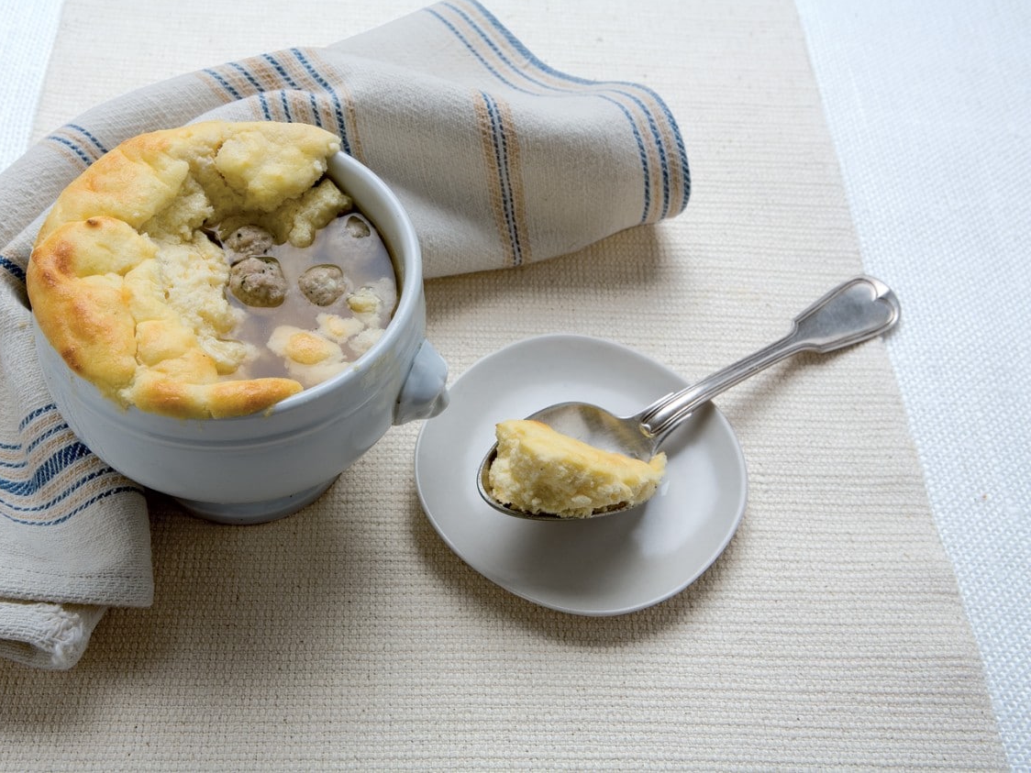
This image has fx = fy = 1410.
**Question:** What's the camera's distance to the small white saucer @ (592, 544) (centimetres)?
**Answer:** 57

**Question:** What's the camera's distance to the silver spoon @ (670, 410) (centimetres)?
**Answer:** 59

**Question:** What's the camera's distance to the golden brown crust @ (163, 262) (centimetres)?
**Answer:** 51

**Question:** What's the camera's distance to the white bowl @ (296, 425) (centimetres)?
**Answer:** 48

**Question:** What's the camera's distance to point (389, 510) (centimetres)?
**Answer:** 58

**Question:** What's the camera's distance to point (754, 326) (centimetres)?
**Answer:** 65

